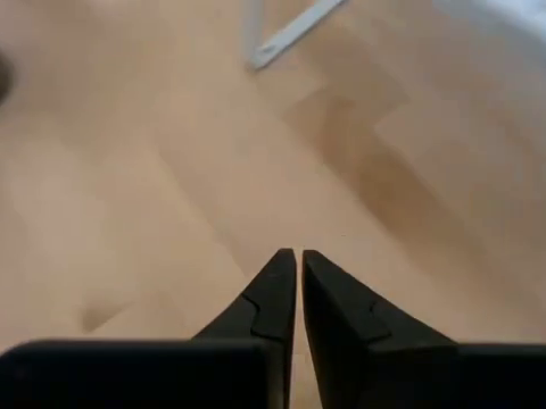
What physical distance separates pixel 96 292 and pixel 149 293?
0.109 feet

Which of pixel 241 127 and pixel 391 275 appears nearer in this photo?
pixel 391 275

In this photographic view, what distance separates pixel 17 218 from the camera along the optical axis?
0.24 metres

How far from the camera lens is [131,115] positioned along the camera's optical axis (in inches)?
10.70

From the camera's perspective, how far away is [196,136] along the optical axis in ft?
0.88

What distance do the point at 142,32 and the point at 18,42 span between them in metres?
0.10

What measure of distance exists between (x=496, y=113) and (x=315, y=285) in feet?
0.90

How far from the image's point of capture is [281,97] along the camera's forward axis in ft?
0.93

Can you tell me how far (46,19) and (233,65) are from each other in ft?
0.54

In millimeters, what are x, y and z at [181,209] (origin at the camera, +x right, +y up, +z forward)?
(-62, -3, 248)

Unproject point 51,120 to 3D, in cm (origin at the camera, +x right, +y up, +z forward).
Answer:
(-16.3, 6.1, 26.7)

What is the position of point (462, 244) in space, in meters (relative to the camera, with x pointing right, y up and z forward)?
(0.127, -0.027, 0.249)

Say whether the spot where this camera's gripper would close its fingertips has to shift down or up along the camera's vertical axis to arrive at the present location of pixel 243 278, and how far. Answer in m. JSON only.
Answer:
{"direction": "down", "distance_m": 0.029}

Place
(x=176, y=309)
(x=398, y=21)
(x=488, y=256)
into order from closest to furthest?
(x=176, y=309)
(x=488, y=256)
(x=398, y=21)

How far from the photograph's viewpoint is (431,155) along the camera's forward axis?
273mm

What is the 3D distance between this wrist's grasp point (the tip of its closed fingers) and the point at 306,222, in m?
0.14

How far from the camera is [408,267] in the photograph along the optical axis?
9.51 inches

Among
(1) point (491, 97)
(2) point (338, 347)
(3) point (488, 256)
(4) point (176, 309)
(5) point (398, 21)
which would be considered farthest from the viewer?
(5) point (398, 21)

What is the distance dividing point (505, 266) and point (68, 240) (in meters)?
0.29

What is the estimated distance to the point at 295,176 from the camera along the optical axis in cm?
26.1

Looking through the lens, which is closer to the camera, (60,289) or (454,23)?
(60,289)

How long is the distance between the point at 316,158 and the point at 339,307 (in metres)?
0.20

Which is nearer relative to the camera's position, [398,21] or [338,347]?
[338,347]

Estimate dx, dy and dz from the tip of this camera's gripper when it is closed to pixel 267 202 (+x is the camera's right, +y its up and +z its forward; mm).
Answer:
(-12, 19, 143)

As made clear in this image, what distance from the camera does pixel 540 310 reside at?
0.772ft

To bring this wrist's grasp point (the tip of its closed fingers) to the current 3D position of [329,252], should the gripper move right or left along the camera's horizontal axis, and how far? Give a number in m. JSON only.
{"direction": "right", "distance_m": 0.028}

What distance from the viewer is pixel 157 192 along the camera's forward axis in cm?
25.1
